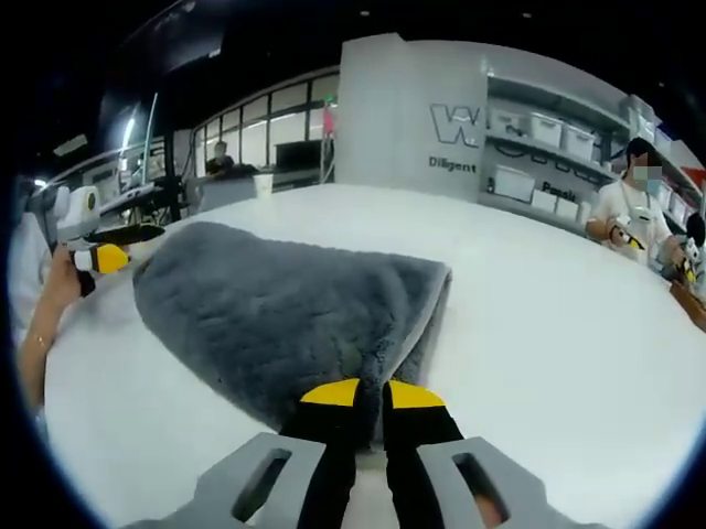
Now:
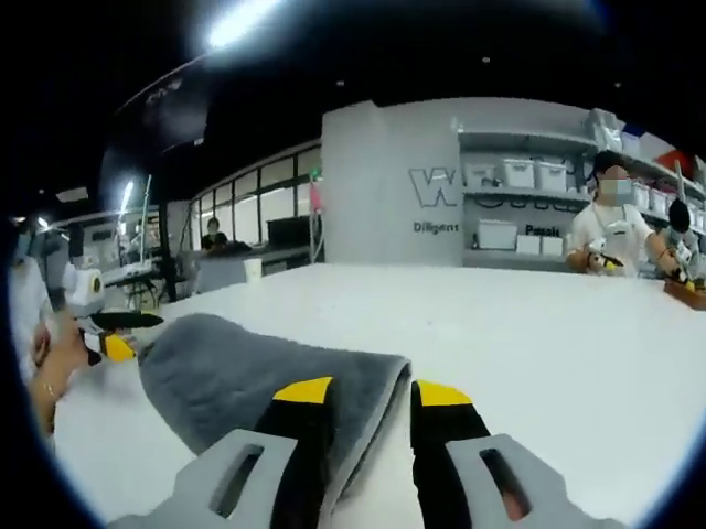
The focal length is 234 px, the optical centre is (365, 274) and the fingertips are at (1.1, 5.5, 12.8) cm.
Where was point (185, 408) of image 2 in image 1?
[194, 324]
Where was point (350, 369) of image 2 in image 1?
[385, 274]
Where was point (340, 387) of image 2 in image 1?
[375, 293]
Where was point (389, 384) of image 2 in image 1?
[433, 292]
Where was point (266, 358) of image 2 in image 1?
[285, 264]
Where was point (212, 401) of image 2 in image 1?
[226, 313]
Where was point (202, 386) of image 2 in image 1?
[212, 298]
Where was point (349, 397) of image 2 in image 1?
[385, 303]
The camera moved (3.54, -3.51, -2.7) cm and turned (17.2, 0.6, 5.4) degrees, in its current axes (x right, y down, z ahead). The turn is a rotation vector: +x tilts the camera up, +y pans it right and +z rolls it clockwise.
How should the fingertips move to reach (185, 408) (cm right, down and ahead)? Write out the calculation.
In image 1: (194, 324)
Lens distortion: too large to triangulate
Depth by eye ≈ 14.1 cm
Right of the camera ≈ -16.8 cm
Down from the camera ≈ 12.5 cm
From the fingertips = (right, down, depth) - fingertips = (-16.8, 12.5, 14.1) - (1.1, 5.5, 12.8) = (-17.9, 7.0, 1.3) cm
Between the fingers? no
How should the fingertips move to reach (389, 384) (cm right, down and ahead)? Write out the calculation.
In image 1: (433, 292)
Lens distortion: small
Corrected for the turn = (433, 292) rotated by (-17.2, -0.6, -5.4) degrees = (440, 359)
Shift in x = 440 - 389 = 51 px
Pixels from centre = 440 - 365 = 75 px
Depth = (focal length * move right - pixels from centre * move ahead) / shift = (234 * 3.54 - 75 * (-2.7)) / 51 = (828.36 - (-202.5)) / 51 = 1030.86 / 51 = 20.2 cm
Right of the camera ≈ 2.2 cm
Down from the camera ≈ 10.3 cm
From the fingertips = (right, down, depth) - fingertips = (2.2, 10.3, 20.2) - (1.1, 5.5, 12.8) = (1.1, 4.8, 7.4) cm
Between the fingers? no
